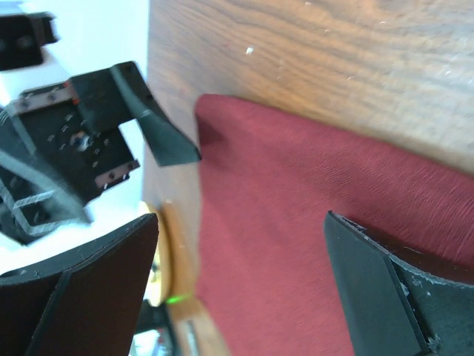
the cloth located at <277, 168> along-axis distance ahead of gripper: 6 cm
